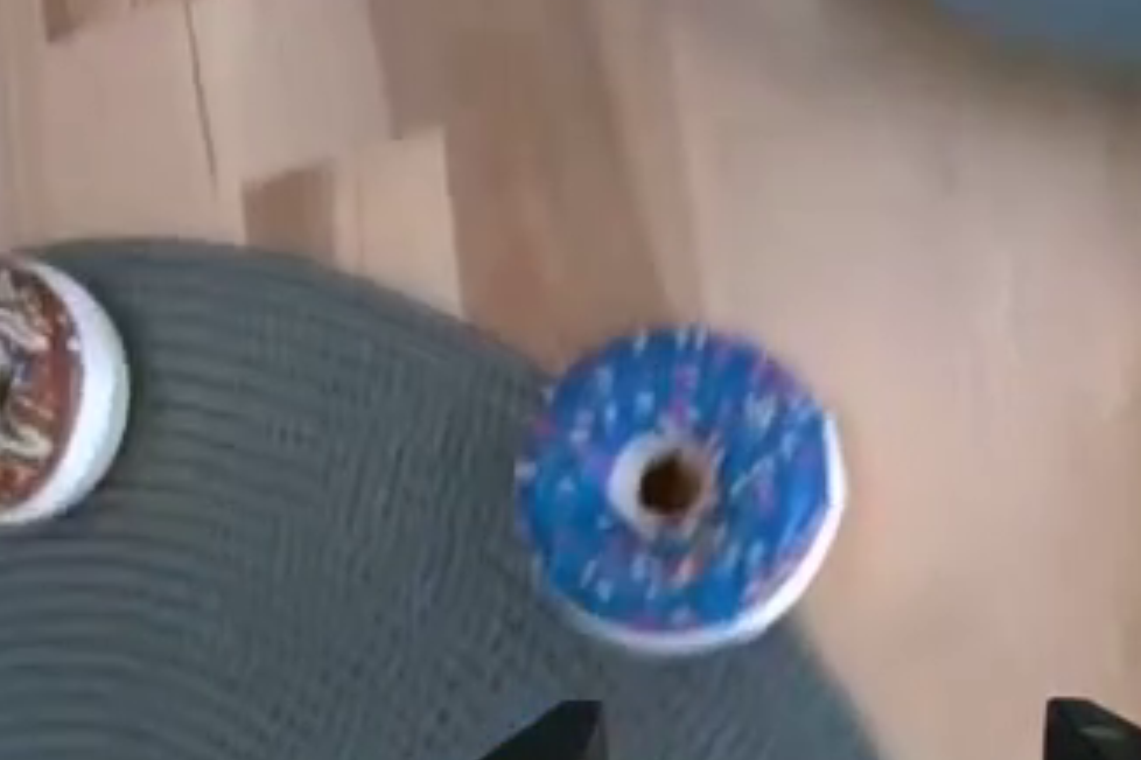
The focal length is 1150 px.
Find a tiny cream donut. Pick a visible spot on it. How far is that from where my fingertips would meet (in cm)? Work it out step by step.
Where the fingertips would meet: at (847, 749), depth: about 10.9 cm
Tiny cream donut: at (5, 387), depth: about 20.7 cm
Forward = object depth - fingertip depth = 20.7 - 10.9 = 9.8 cm
Right of the fingertips: about -14.4 cm
Down from the fingertips: about -4.9 cm
Straight-line distance = sqrt(forward^2 + right^2 + down^2) = sqrt(9.8^2 + (-14.4)^2 + (-4.9)^2) = 18.1 cm
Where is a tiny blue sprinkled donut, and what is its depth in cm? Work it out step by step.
Position in the image: (684, 460)
Opposite edges: (613, 642), (745, 345)
Apparent span = sqrt((745 - 613)^2 + (642 - 345)^2) = 325 px
Real span: about 4.9 cm
Depth = focal length * real span / apparent span = 1150 * 4.9 / 325 = 17.3 cm
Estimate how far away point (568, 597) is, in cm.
17.3
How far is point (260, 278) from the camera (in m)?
0.212
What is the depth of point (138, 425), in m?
0.219
